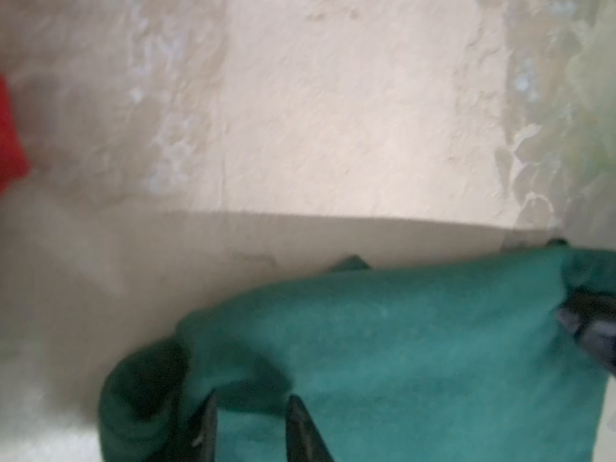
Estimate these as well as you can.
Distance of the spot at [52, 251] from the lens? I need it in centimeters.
7.1
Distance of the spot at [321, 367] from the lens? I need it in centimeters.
10.4
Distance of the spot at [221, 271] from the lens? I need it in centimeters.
9.8
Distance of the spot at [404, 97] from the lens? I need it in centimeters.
12.6
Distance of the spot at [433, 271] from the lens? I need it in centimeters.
13.4
